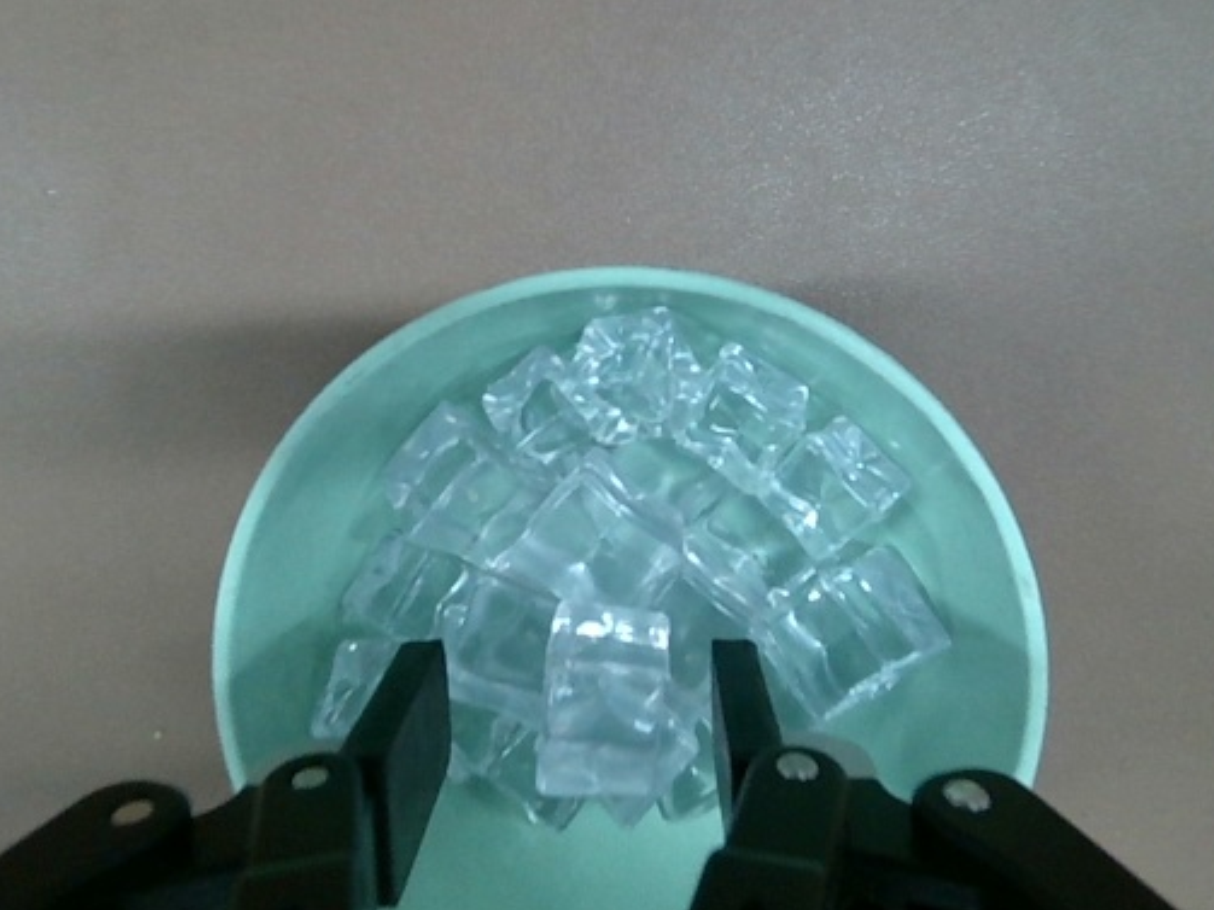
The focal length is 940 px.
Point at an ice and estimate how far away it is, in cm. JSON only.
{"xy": [855, 623], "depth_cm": 17.4}
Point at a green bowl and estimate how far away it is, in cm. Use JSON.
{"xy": [966, 708], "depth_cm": 16.0}
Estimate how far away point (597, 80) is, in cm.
19.5
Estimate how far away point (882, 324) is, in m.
0.197
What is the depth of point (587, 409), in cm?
17.4
